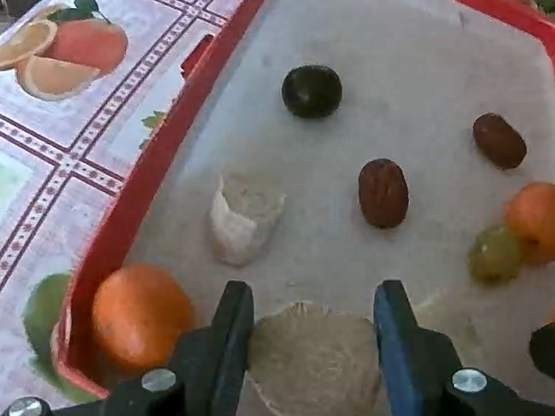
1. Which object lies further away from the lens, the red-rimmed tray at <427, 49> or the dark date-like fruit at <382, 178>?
red-rimmed tray
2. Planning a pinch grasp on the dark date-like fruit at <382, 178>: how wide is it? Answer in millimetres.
21
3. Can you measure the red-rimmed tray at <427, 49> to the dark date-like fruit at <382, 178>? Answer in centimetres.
12.7
